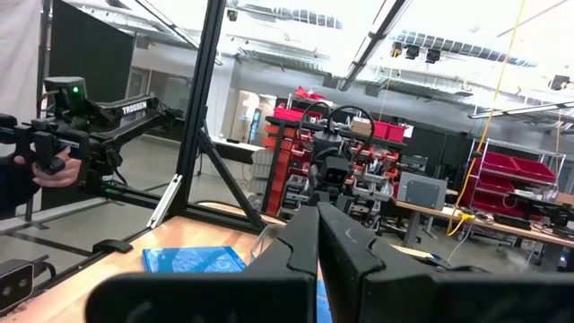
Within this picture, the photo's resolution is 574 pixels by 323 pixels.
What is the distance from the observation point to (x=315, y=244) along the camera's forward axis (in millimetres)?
72

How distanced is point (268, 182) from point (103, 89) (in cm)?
168.9

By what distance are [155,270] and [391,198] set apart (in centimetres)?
202.7

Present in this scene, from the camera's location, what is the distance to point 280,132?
103.70 inches

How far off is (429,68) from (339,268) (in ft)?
15.88

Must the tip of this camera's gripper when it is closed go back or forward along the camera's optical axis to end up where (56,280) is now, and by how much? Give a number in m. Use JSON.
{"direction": "forward", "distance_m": 0.305}

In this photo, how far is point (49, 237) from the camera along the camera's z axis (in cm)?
212.7

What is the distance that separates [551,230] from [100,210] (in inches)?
159.44

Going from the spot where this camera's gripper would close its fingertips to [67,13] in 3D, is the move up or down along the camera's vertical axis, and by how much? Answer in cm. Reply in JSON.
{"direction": "up", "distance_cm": 115.0}

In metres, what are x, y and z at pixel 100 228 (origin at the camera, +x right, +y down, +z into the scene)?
(-1.565, 0.543, 2.416)

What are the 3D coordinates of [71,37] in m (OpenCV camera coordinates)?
(-1.681, -0.975, 2.238)

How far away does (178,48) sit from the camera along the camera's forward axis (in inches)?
180.66

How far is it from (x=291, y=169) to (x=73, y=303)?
222.5 cm

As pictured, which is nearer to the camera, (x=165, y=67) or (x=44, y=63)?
(x=44, y=63)

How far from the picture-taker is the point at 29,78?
81.52 inches

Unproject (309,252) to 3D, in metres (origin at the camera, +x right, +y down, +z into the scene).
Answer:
(0.005, 0.021, 0.067)

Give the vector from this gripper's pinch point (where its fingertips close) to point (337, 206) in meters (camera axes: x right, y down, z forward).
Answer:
(0.084, 0.065, 0.451)

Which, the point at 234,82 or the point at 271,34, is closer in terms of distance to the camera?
the point at 271,34

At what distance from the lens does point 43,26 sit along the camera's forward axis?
2073 mm

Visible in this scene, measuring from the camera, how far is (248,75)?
478.4 centimetres

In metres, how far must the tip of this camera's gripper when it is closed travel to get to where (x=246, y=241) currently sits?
0.62

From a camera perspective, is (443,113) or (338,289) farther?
(443,113)

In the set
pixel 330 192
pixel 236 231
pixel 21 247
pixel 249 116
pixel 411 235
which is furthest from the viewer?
pixel 249 116

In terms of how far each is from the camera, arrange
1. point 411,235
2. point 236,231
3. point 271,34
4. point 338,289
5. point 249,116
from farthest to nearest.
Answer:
point 249,116 > point 271,34 > point 411,235 > point 236,231 > point 338,289

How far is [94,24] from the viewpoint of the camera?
7.907ft

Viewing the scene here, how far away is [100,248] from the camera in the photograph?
51.8cm

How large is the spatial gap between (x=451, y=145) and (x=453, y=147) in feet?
0.12
